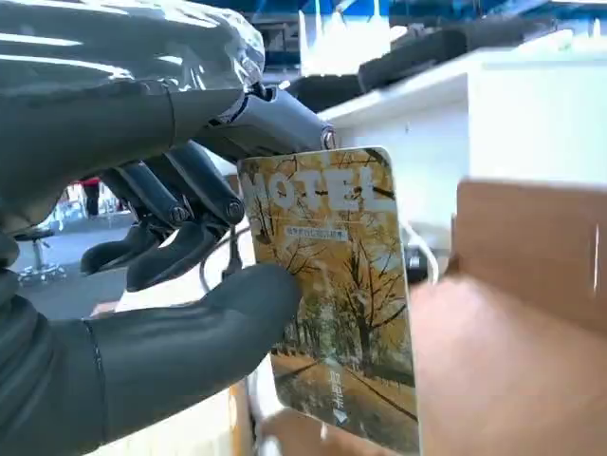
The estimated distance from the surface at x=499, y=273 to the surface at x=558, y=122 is 29.5 centimeters.
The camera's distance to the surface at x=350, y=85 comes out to 93.3 centimeters.
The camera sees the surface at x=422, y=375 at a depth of 20.3 centimeters.
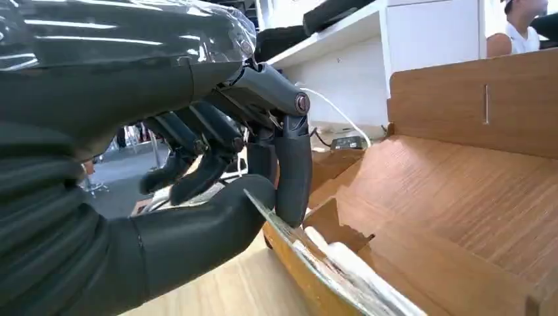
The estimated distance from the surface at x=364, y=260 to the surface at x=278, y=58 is 84.7 centimeters.
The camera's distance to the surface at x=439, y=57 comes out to 46.3 centimeters.
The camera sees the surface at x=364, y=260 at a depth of 16.9 centimeters.
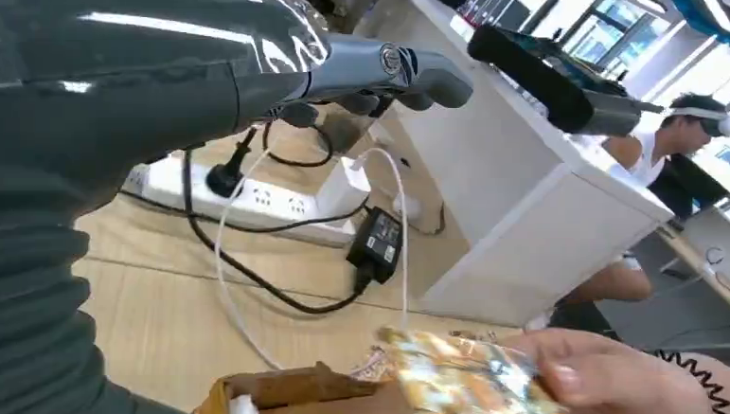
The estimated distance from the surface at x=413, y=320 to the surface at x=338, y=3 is 121.0 centimeters.
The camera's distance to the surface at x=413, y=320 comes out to 49.9 centimeters.
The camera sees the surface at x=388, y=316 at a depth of 47.9 centimeters.
